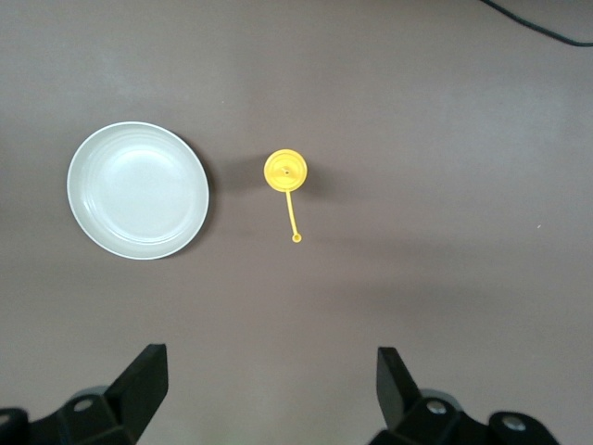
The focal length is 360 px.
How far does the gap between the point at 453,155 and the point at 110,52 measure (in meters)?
0.520

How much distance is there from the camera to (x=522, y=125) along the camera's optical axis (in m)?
0.542

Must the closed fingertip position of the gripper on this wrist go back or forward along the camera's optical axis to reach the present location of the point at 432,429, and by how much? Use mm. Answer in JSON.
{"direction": "back", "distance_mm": 70}

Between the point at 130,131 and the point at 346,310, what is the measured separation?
1.398ft

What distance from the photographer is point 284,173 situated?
38.9 cm

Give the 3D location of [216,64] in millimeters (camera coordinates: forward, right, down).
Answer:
(506, -117, -226)

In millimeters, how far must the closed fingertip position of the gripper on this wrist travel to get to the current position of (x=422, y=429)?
82

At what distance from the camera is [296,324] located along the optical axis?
58.8cm

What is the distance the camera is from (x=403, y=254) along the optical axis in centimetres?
57.4

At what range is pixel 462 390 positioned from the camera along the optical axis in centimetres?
62.8

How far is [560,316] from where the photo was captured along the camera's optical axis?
0.609 meters

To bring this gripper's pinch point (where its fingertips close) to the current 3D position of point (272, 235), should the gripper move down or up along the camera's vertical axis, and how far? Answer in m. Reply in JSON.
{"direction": "up", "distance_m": 0.041}

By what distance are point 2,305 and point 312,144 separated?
547mm

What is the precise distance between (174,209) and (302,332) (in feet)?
0.927

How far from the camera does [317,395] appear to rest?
61.6 cm

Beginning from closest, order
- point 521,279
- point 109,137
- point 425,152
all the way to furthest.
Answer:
point 109,137, point 425,152, point 521,279

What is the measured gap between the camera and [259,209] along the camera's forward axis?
548mm

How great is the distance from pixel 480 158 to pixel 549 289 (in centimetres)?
26.1

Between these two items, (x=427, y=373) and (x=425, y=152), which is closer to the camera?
(x=425, y=152)

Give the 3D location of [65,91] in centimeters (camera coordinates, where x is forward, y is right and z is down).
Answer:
(50.4, -33.1, -18.8)

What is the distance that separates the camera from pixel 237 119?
0.521 metres

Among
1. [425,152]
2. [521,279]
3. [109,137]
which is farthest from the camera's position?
[521,279]

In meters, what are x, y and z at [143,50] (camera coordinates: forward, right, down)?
(0.498, -0.218, -0.243)

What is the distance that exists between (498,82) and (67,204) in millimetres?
671

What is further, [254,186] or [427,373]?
[427,373]

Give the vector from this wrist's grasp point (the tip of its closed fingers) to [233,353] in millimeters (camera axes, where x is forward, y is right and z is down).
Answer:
(429, -98, 155)

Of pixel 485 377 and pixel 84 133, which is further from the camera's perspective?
pixel 485 377
